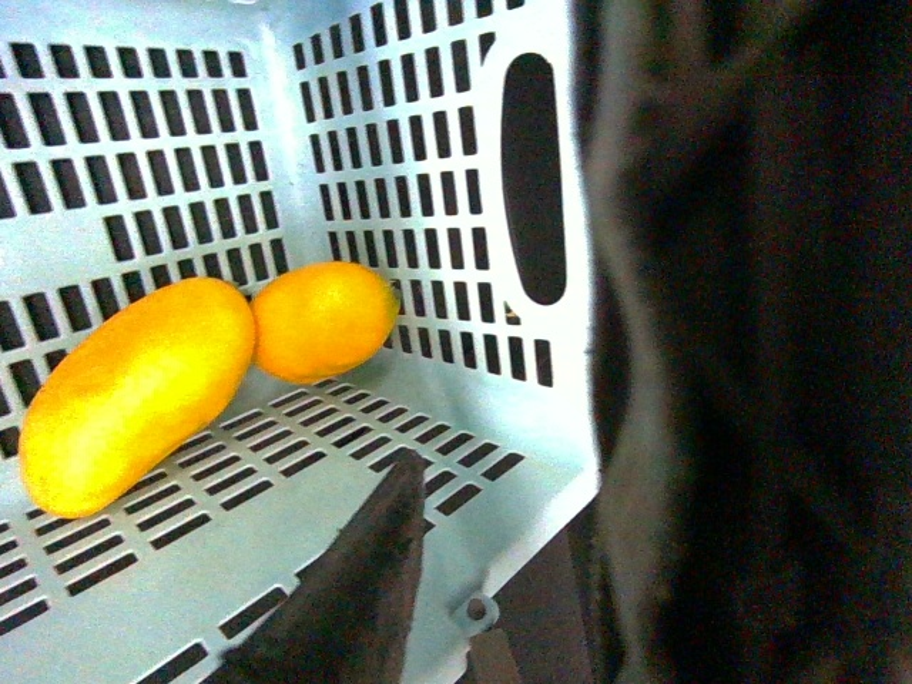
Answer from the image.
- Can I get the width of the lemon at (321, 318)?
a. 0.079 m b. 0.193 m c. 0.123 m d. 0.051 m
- a
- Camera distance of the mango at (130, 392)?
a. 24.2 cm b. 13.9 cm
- a
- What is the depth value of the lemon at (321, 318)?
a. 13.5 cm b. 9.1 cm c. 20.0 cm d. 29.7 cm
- d
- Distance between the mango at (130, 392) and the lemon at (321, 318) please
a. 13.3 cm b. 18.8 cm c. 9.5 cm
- c
